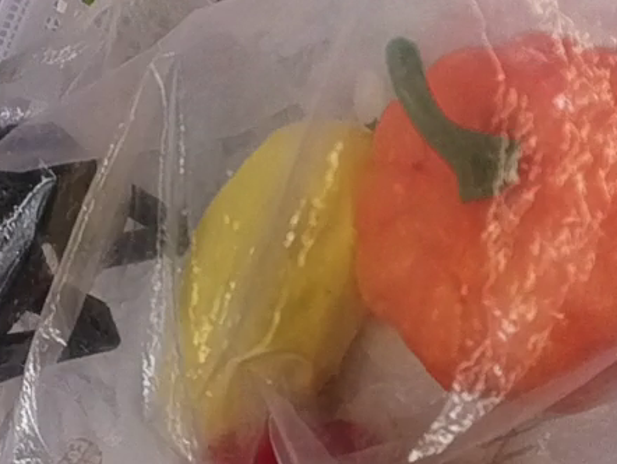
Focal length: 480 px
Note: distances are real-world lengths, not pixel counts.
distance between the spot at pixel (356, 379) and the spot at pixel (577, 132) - 0.094 m.
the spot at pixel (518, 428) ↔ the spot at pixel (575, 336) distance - 0.039 m.
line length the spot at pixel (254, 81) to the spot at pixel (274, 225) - 0.110 m.
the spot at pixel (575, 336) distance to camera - 0.088 m.
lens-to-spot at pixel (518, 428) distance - 0.112 m.
